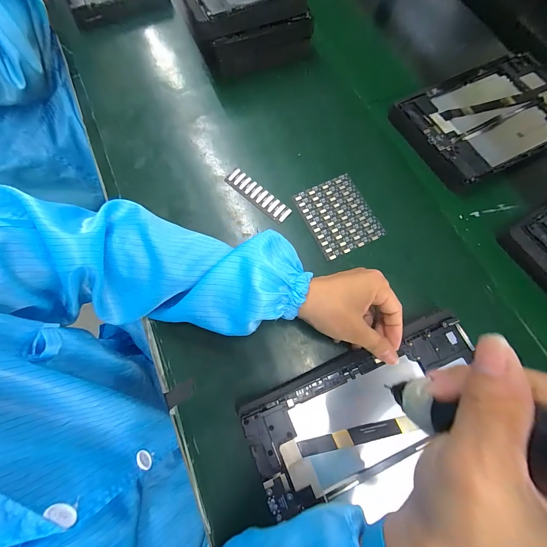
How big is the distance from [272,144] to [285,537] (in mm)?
400

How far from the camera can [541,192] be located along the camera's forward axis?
36.5 cm

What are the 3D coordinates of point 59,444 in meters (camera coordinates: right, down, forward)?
(-0.170, 0.136, 0.219)

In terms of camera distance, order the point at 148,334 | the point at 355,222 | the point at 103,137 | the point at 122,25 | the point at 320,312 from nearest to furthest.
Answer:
the point at 320,312 < the point at 148,334 < the point at 355,222 < the point at 103,137 < the point at 122,25

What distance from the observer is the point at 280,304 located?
24.0 centimetres

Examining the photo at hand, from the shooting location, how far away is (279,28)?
38.2 cm

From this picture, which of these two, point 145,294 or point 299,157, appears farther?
point 299,157

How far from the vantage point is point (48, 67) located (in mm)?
465

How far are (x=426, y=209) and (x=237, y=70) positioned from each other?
34.6 cm

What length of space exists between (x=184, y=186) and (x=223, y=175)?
0.05m

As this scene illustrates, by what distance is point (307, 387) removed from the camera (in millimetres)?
267

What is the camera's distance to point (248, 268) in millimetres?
235

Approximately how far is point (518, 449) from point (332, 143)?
36.5cm

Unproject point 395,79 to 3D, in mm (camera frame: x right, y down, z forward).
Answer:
(252, -403, 569)

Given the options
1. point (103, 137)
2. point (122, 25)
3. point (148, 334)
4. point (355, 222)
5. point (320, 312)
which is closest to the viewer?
point (320, 312)

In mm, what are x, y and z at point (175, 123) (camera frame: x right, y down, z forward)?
(-144, -219, 401)

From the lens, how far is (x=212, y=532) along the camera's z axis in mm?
250

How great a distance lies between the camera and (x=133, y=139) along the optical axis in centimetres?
39.1

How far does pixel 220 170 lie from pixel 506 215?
1.250 ft

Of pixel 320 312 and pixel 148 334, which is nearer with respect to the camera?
pixel 320 312

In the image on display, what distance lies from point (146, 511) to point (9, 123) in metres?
0.63

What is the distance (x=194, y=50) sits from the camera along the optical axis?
433 mm

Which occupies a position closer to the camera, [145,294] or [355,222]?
[145,294]
